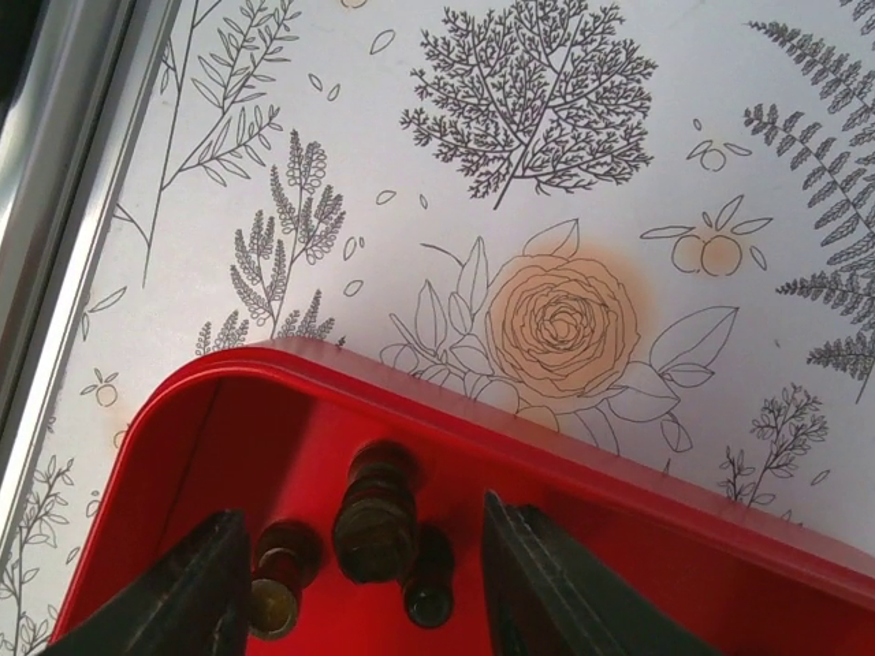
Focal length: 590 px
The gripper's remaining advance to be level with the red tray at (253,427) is 53 millimeters.
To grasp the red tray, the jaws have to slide left.
